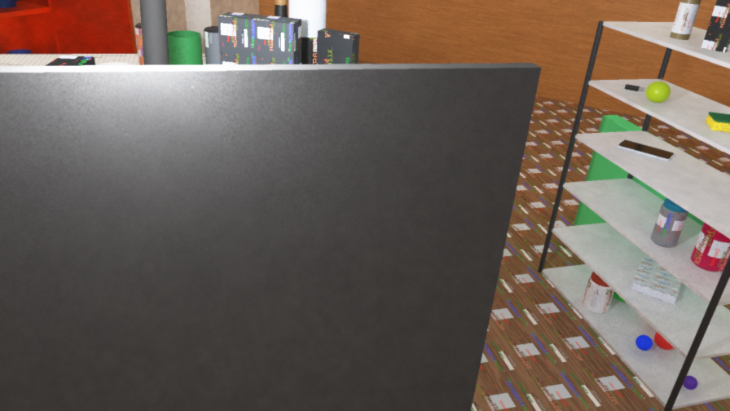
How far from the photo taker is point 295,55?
123.6 cm

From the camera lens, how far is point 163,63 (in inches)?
39.50

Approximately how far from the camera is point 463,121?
0.652 meters

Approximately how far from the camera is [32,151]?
1.805ft

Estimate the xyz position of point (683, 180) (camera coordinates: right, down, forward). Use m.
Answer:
(0.907, -0.071, 1.639)

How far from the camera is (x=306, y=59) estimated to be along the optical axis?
1.376 m

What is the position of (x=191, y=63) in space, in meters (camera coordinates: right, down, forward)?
(-0.451, -0.369, 1.491)

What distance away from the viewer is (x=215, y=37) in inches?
59.48

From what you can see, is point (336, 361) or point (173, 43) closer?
point (336, 361)

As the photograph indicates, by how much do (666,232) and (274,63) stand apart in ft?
3.910

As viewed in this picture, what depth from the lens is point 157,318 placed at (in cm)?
67.5

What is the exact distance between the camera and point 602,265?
6.225ft

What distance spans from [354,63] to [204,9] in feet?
3.247

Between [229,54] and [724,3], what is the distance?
1207mm

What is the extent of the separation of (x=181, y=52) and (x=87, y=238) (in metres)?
0.980

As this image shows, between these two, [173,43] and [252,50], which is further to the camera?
[173,43]

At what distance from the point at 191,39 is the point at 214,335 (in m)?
0.991

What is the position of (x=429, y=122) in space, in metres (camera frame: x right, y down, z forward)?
(0.072, -0.092, 0.642)

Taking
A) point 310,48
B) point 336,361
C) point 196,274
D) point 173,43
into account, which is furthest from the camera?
point 173,43

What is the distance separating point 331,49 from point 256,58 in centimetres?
18.5

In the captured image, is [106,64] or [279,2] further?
[106,64]

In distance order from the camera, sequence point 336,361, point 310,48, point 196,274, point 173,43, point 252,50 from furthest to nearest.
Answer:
point 173,43 > point 310,48 > point 252,50 > point 336,361 > point 196,274

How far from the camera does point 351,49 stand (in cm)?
130.7
